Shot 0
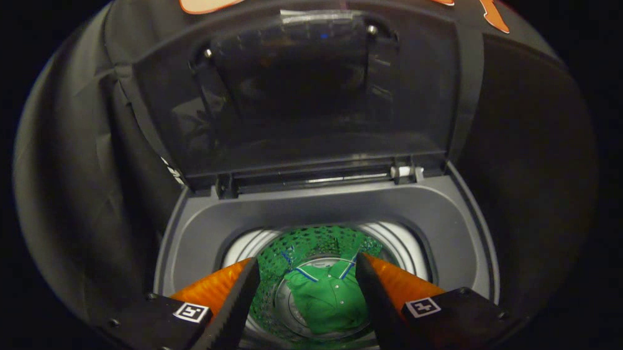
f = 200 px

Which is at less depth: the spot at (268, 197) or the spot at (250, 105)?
spot at (250, 105)
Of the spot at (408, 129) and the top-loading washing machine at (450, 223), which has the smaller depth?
top-loading washing machine at (450, 223)
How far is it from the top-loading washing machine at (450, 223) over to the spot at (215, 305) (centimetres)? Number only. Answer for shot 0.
23.2
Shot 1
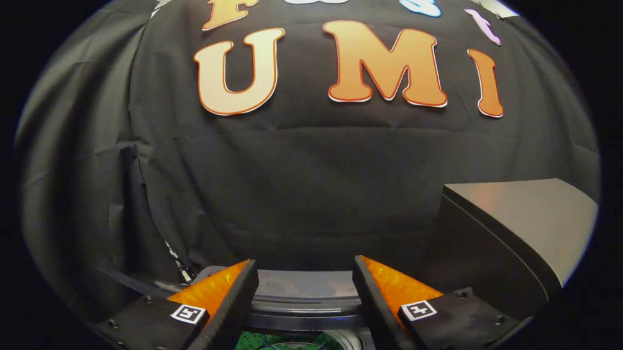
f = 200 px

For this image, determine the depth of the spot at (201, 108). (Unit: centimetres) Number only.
56.8
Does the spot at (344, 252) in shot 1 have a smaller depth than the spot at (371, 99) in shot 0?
nope
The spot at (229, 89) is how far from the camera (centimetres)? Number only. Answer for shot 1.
54.0
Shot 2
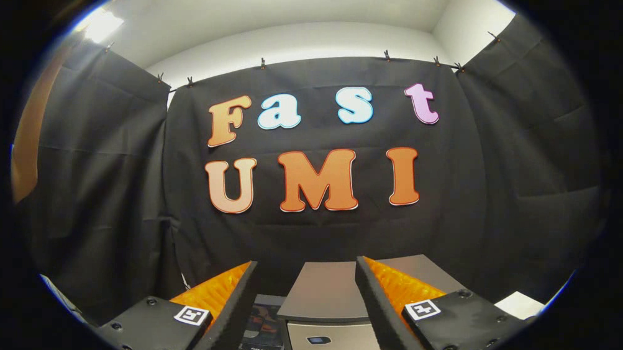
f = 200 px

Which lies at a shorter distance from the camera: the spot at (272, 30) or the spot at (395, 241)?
spot at (395, 241)
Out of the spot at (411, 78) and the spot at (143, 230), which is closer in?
spot at (143, 230)
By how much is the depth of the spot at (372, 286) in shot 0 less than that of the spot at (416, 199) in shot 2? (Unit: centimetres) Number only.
80.5
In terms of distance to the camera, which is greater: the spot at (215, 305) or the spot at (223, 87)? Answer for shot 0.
spot at (223, 87)
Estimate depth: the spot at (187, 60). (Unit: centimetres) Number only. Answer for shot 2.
134.2
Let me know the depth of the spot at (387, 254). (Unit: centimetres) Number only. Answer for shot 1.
64.2
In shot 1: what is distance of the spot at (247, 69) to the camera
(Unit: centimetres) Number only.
51.6
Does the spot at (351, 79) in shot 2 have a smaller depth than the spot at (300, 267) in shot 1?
nope
